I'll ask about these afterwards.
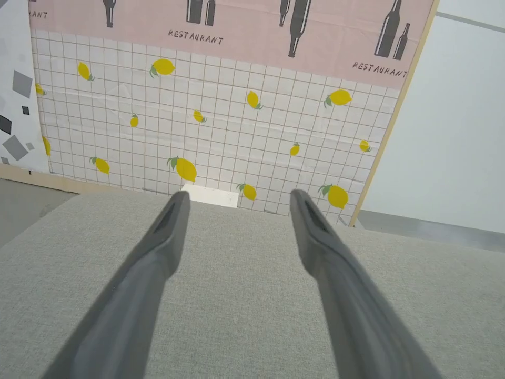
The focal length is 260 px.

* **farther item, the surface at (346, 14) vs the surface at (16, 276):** surface at (346, 14)
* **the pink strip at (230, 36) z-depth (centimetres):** 77.6
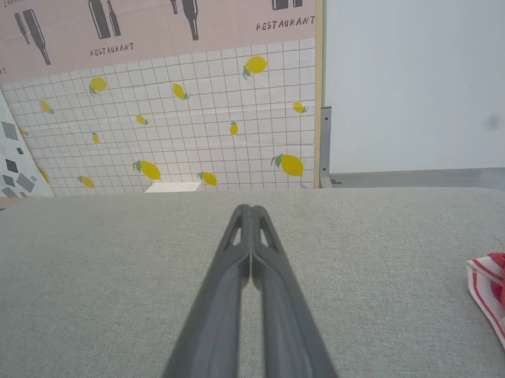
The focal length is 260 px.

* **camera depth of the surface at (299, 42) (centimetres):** 79.6
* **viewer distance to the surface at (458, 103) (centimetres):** 97.8
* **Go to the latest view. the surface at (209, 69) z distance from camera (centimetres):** 86.6
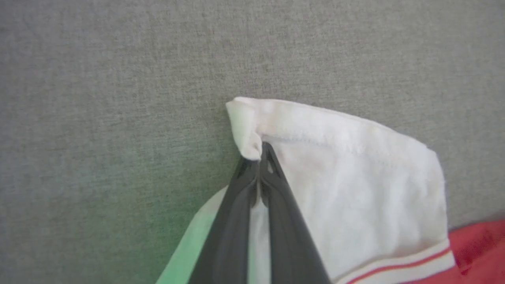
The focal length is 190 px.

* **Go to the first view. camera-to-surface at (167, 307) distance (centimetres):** 26.8
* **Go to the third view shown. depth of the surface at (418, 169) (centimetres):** 10.5
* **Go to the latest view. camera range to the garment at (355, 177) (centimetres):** 10.3
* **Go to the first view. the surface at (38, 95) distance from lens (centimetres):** 84.7
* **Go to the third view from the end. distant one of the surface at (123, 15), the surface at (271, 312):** surface at (123, 15)
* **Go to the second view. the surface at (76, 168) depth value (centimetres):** 114.3
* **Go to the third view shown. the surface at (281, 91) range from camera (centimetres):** 9.2
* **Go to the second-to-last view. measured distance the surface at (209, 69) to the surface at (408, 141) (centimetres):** 82.6
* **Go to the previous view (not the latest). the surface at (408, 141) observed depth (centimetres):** 106.8
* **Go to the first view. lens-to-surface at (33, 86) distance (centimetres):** 82.6
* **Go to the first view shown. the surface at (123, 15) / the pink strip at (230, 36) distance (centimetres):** 34.3
